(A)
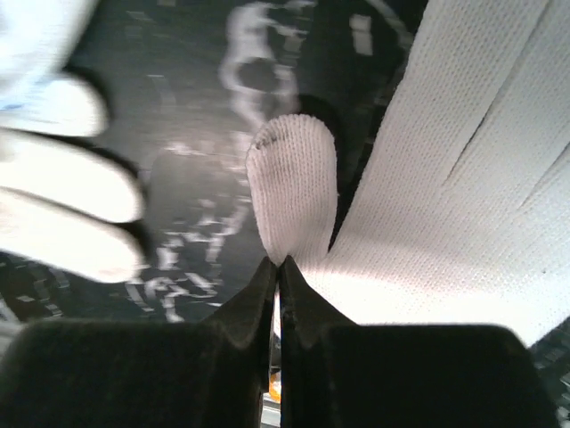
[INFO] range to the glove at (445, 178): 12 cm
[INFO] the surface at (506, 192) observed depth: 12 cm
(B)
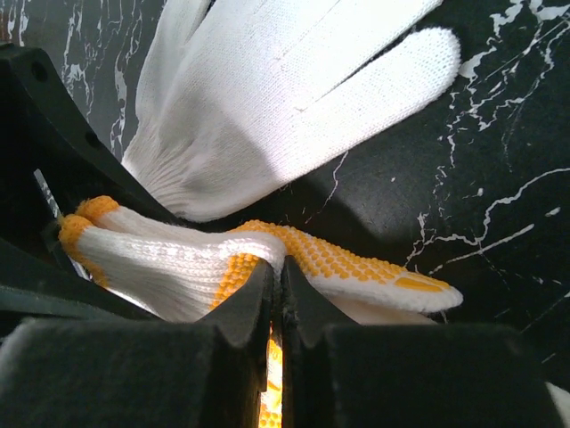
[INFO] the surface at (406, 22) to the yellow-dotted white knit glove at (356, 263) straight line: 9 cm
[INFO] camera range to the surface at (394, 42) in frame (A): 11 cm
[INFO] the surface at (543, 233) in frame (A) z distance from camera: 13 cm
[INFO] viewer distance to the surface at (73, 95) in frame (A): 13 cm
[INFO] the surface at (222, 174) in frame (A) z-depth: 14 cm
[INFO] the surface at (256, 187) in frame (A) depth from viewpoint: 13 cm
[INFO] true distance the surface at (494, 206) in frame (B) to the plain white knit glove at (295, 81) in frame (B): 9 cm
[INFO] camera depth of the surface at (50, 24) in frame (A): 11 cm
